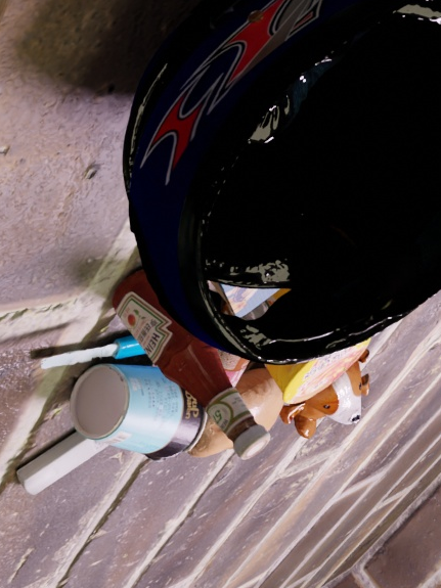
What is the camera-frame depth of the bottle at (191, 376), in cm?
87.6
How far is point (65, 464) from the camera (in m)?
1.071
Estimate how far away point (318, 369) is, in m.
1.111
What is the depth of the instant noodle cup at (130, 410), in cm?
100.7
